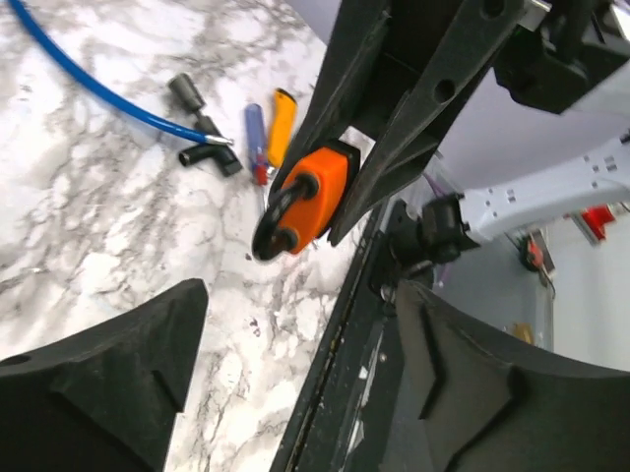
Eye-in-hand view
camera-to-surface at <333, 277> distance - 54.6 centimeters
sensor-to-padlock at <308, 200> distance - 15.2 centimeters
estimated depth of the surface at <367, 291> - 58.1 centimeters
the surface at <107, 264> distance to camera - 36.8 centimeters
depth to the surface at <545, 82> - 24.4 centimeters
